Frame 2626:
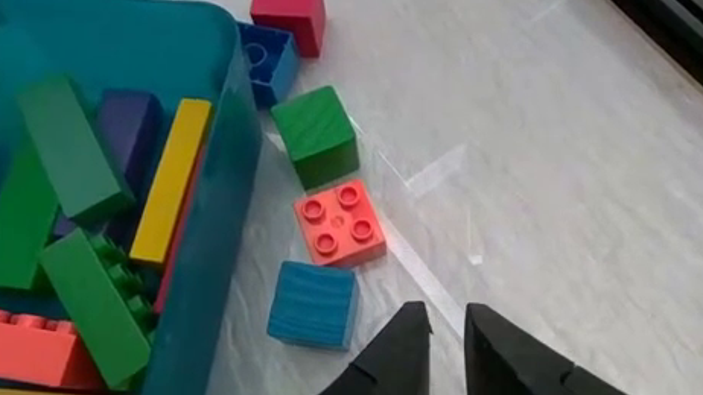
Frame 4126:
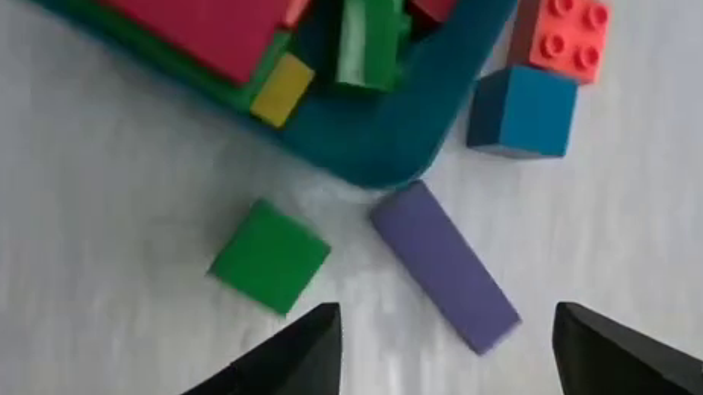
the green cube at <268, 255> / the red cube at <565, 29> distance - 15 cm
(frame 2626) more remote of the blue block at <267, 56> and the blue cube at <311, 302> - The blue block
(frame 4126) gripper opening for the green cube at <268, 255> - 3 cm
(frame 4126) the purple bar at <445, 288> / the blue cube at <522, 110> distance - 8 cm
